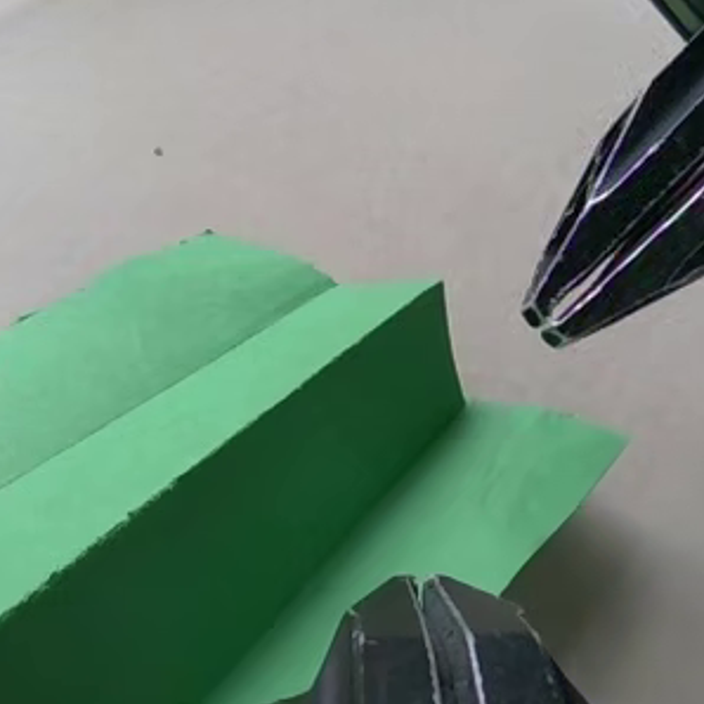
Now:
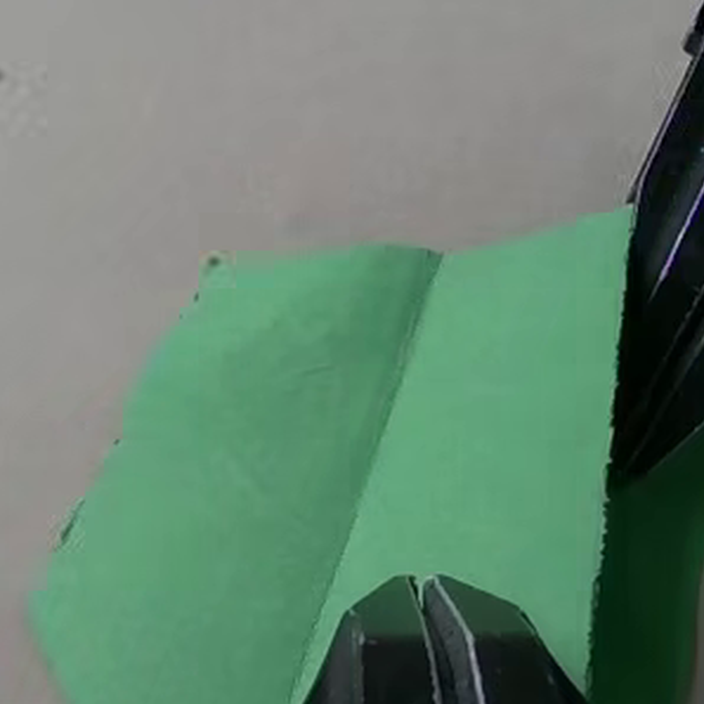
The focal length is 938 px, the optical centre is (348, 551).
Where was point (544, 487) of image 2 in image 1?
[448, 487]
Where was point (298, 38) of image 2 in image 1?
[380, 180]
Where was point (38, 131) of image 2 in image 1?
[183, 189]
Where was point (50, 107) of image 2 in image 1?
[195, 176]
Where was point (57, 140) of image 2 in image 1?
[194, 199]
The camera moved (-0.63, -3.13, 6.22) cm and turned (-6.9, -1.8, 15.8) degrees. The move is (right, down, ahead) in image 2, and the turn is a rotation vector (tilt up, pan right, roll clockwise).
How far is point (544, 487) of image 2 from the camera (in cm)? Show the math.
Match in image 1: (448, 487)
Lens distortion: small
Corrected for the turn = (448, 487) rotated by (6.9, 1.8, -15.8) degrees = (442, 343)
Parallax in y = 343 - 487 = -144 px
Pixels from centre = 343 - 551 = -208 px
Depth = (focal length × move down - pixels from centre × move ahead) / parallax = (938 × (-3.13) - (-208) × 6.22) / (-144) = (-2935.94 - (-1293.76)) / (-144) = -1642.18 / (-144) = 11.4 cm
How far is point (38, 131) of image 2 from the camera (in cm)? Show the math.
Match in image 1: (183, 189)
Lens distortion: small
Corrected for the turn = (183, 189) rotated by (6.9, 1.8, -15.8) degrees = (93, 116)
Parallax in x = 93 - 38 = 55 px
Pixels from centre = 93 - 348 = -255 px
Depth = (focal length × move right - pixels from centre × move ahead) / parallax = (938 × (-0.63) - (-255) × 6.22) / 55 = (-590.94 - (-1586.1)) / 55 = 995.16 / 55 = 18.1 cm
